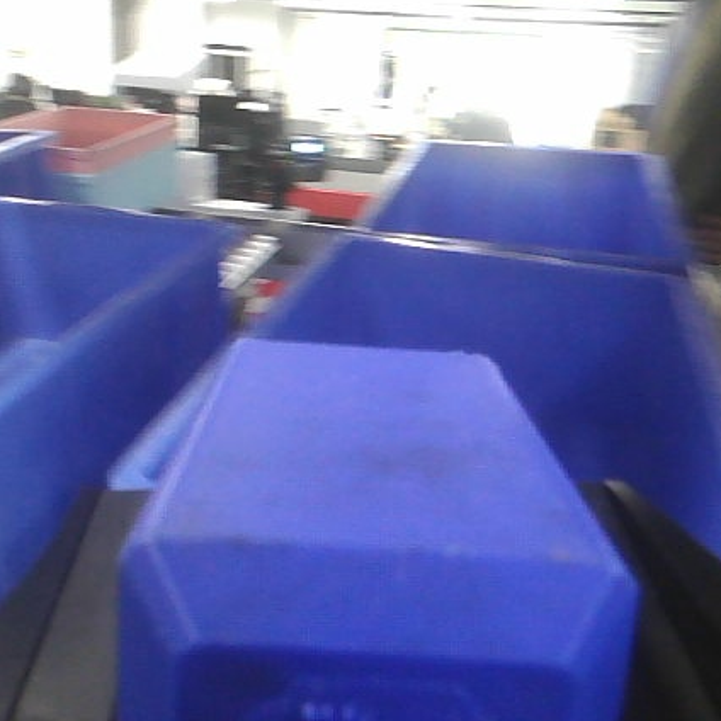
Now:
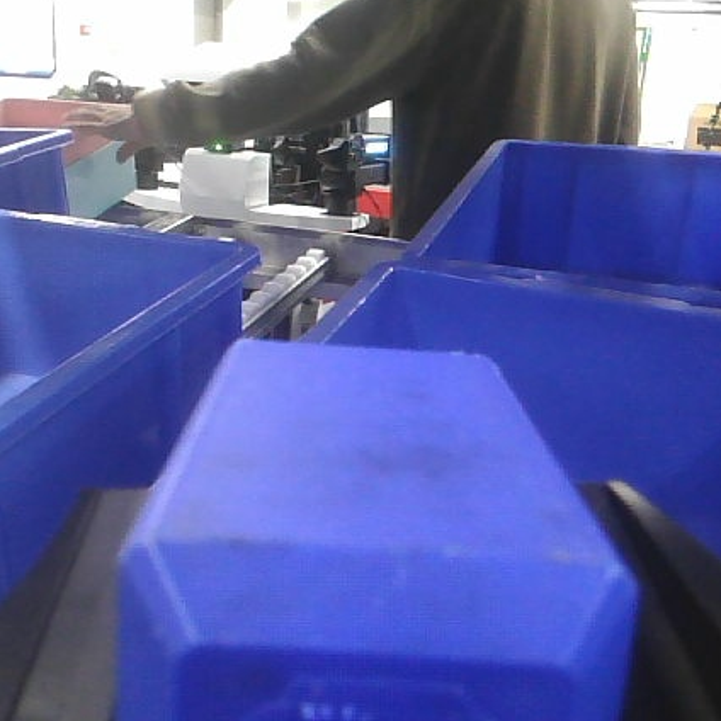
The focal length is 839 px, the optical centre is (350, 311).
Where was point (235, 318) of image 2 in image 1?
[215, 286]
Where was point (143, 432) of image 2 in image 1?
[161, 367]
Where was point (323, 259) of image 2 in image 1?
[272, 242]
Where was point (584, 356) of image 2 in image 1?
[495, 303]
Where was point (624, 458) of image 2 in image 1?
[527, 381]
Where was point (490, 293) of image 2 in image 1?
[423, 257]
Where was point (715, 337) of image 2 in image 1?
[589, 285]
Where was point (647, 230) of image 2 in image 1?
[543, 213]
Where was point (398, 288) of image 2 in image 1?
[352, 255]
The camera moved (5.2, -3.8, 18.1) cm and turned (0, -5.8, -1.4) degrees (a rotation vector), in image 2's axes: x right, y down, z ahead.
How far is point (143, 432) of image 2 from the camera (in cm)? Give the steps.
Same point in image 1: (161, 367)
Lens distortion: small
Without the rotation = (161, 367) rotated by (0, 5.8, 1.4) degrees = (247, 362)
Shift in x = 247 − 143 = 104 px
Pixels from centre = 247 − 350 = -103 px
Depth = (focal length × move right − pixels from centre × move ahead) ÷ shift = (839 × 5.2 − (-103) × 18.1) ÷ 104 = (4362.8 − (-1864.3)) ÷ 104 = 6227.1 ÷ 104 = 59.9 cm
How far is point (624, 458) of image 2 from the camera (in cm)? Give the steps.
Same point in image 1: (527, 381)
Lens distortion: small
Without the rotation = (527, 381) rotated by (0, 5.8, 1.4) degrees = (616, 388)
Shift in y = 388 − 458 = -70 px
Pixels from centre = 388 − 311 = 77 px
Depth = (focal length × move down − pixels from centre × move ahead) ÷ shift = (839 × (-3.8) − 77 × 18.1) ÷ (-70) = (-3188.2 − 1393.7) ÷ (-70) = -4581.9 ÷ (-70) = 65.5 cm
